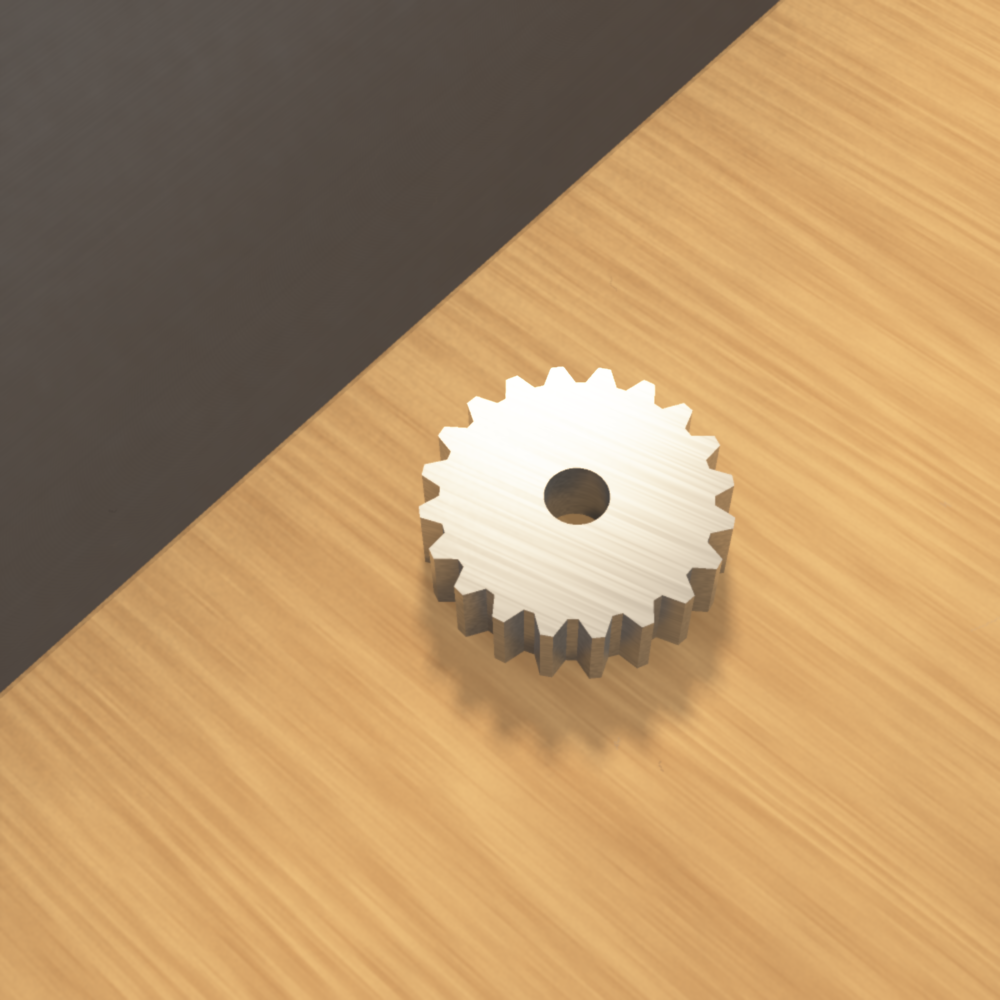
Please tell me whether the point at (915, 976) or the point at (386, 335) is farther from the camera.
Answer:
Checking the point at (915, 976) against the point at (386, 335), the farther from the camera turns out to be the point at (386, 335).
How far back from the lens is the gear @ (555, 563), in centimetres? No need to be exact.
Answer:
From the viewpoint of this photo, the gear @ (555, 563) is 28 cm away.
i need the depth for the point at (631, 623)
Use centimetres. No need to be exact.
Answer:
The point at (631, 623) lies at roughly 27 cm from the camera.
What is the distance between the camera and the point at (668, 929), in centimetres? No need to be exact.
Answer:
From the viewpoint of this photo, the point at (668, 929) is 26 cm away.
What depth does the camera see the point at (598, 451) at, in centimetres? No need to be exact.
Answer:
The distance from the camera to the point at (598, 451) is 29 cm.
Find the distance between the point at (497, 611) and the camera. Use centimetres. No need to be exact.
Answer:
The point at (497, 611) lies at roughly 27 cm from the camera.
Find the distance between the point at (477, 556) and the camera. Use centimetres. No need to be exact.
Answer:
The depth of the point at (477, 556) is 28 cm.
